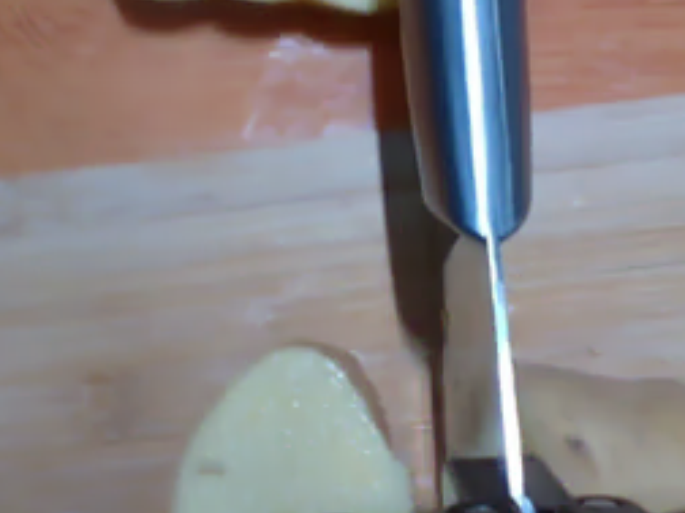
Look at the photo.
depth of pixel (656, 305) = 32.1cm
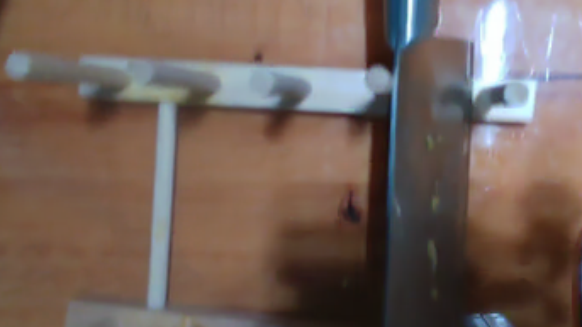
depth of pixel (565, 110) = 34.6cm
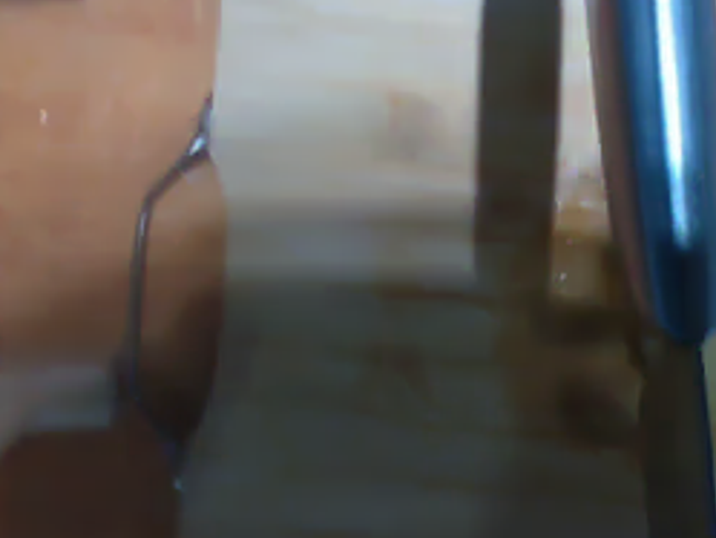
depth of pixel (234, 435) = 38.6cm
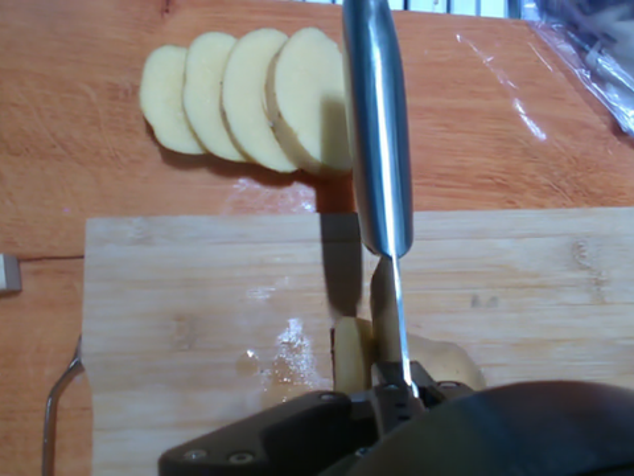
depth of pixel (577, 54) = 37.3cm
